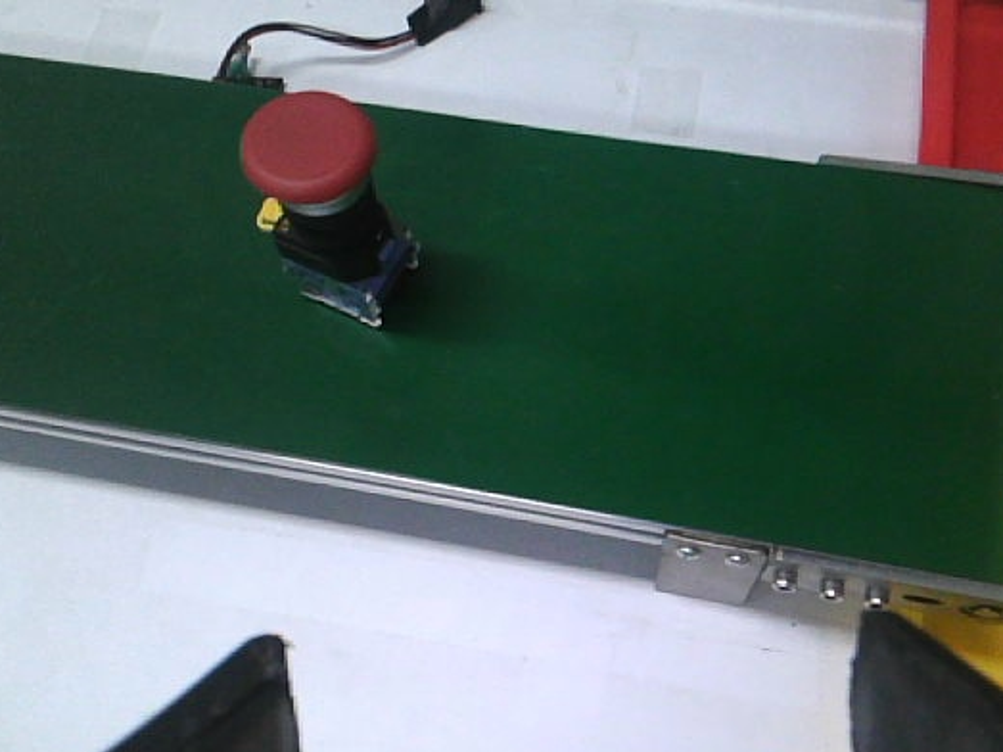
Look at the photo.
<question>If the right half of the photo were blacked out, could you still see the part of the red tray at [998, 52]?</question>
<answer>no</answer>
<question>To push the red button at [307, 144] out of the shot without it ever being centred, should the camera turn left or right?</question>
<answer>right</answer>
